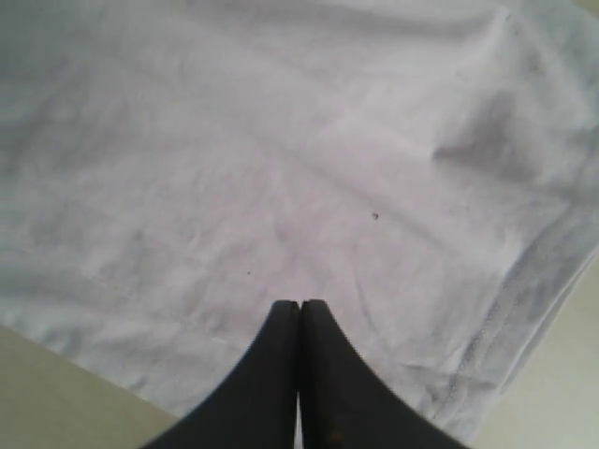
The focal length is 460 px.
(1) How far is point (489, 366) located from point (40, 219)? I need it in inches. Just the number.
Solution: 8.2
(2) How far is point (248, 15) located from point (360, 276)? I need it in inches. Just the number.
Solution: 4.8
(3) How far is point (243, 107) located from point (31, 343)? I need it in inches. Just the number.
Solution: 5.1
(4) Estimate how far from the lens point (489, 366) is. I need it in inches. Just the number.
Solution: 8.7
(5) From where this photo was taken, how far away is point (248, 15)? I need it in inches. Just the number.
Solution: 7.6
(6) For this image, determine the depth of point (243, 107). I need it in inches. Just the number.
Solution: 7.4
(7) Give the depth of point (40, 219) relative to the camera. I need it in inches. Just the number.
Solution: 7.3
